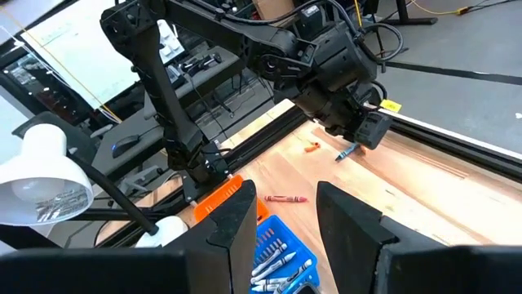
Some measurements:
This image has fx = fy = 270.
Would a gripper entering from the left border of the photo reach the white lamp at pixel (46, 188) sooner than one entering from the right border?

yes

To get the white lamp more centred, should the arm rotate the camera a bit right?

no

